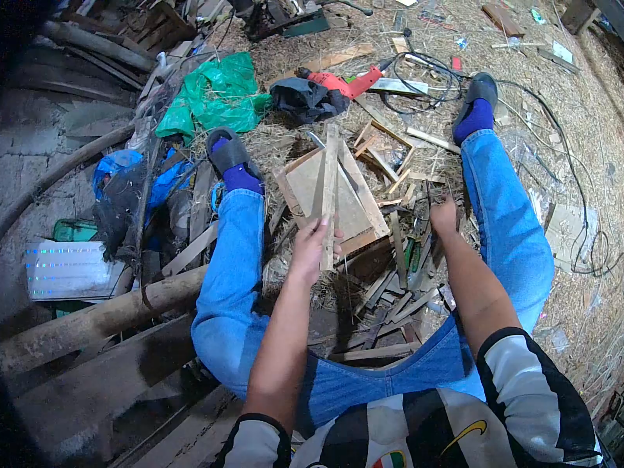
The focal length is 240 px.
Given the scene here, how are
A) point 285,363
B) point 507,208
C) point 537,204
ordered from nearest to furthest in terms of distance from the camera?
1. point 285,363
2. point 507,208
3. point 537,204

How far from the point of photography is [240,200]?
64.2 centimetres

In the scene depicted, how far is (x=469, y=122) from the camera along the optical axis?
564 millimetres

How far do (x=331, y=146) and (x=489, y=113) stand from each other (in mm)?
508

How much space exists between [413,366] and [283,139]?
68.0cm

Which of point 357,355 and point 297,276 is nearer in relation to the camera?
point 297,276

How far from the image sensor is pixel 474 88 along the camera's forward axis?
520 mm

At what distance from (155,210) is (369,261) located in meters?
0.758

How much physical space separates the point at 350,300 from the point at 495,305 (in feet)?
1.479

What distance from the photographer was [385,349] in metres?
0.608

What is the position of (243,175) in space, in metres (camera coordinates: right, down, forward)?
(-0.205, -0.169, 0.674)

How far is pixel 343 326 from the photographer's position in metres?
0.724

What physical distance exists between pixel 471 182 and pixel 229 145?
684mm

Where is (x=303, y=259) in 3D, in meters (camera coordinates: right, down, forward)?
(-0.016, 0.047, 0.438)

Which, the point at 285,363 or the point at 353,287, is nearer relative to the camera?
the point at 285,363

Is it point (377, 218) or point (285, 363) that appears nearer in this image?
point (285, 363)

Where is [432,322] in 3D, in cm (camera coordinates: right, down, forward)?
(39.7, 29.8, 69.6)

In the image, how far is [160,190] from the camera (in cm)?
70.8

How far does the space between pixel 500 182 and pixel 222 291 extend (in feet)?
2.257

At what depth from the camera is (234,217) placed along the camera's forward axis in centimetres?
61.7

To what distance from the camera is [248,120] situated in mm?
679

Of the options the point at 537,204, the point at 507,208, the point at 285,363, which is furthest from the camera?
the point at 537,204

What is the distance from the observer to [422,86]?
1.891ft
